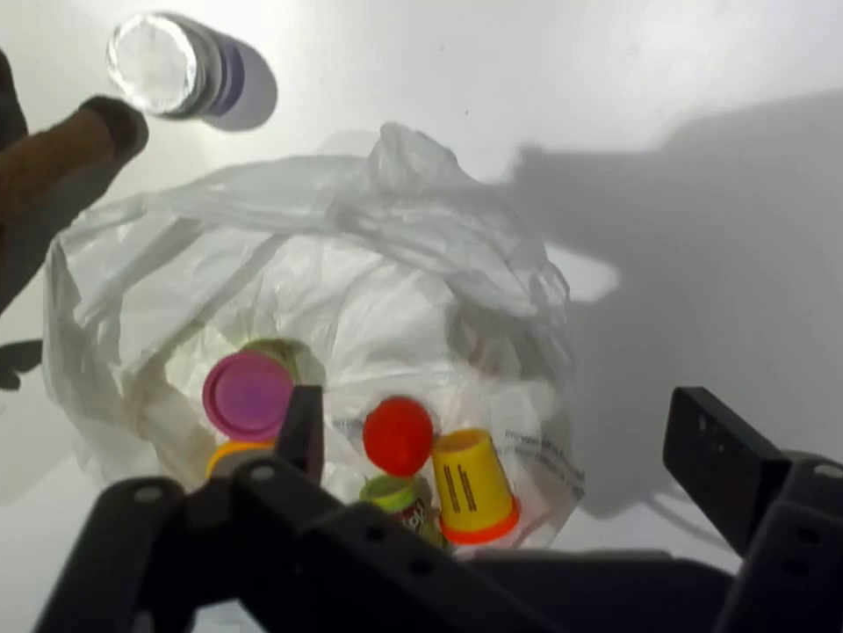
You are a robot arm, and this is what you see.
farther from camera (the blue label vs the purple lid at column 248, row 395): The purple lid
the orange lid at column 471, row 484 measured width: 4.3 centimetres
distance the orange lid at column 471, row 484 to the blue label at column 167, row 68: 27.6 centimetres
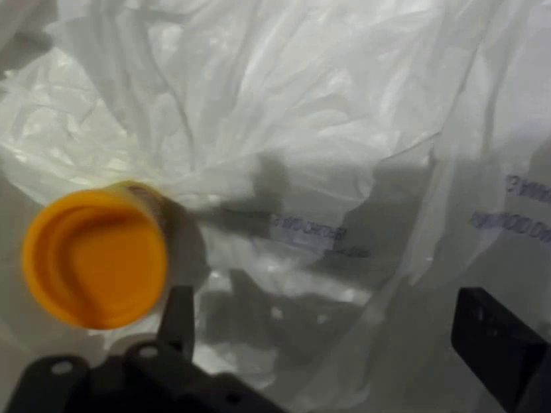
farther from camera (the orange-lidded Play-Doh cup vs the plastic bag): The plastic bag
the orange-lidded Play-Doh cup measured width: 5.1 centimetres
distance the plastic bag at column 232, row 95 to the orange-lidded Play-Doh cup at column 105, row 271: 8.9 centimetres
